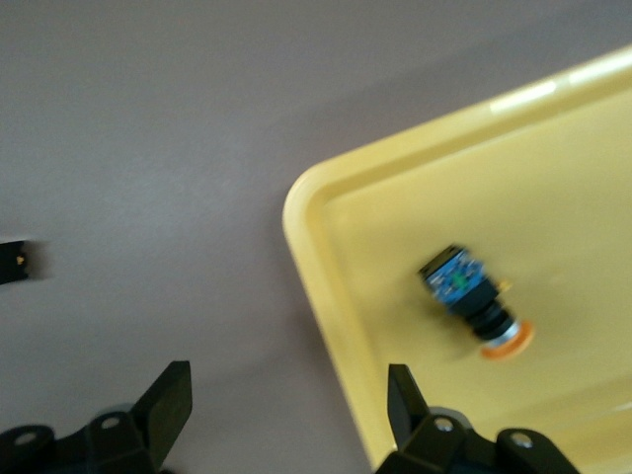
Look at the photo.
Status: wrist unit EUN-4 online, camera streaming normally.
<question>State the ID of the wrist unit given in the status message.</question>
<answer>EUN-4</answer>
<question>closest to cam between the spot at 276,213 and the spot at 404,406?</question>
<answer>The spot at 404,406</answer>
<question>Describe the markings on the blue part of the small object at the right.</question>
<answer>The blue part is speckled with small light and dark patches and has a bit of green on it.</answer>
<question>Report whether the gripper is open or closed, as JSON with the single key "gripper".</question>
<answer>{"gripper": "open"}</answer>
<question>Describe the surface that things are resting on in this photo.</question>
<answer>A plain, smooth grey surface lies underneath, with a shallow yellow tray on it holding a small object.</answer>
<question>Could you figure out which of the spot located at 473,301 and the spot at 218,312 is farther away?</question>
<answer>The spot at 218,312</answer>
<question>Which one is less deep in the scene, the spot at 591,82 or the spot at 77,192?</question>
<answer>The spot at 591,82</answer>
